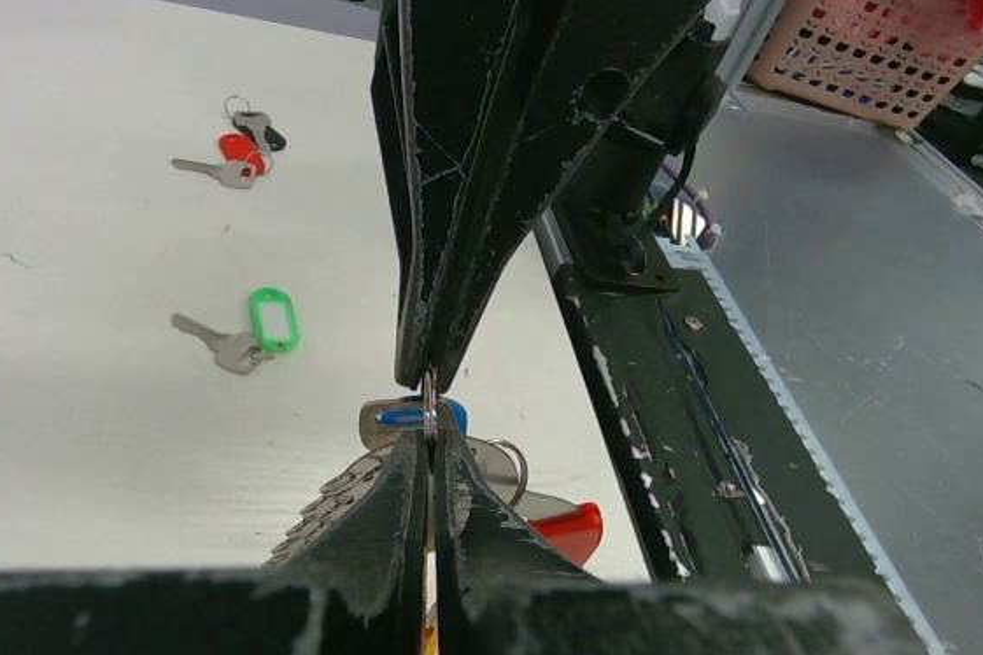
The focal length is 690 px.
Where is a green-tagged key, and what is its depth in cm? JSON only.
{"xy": [274, 310], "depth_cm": 36.5}
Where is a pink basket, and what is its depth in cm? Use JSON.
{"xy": [869, 42], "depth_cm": 76.7}
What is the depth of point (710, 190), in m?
0.60
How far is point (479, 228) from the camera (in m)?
0.13
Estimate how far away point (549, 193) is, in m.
0.12
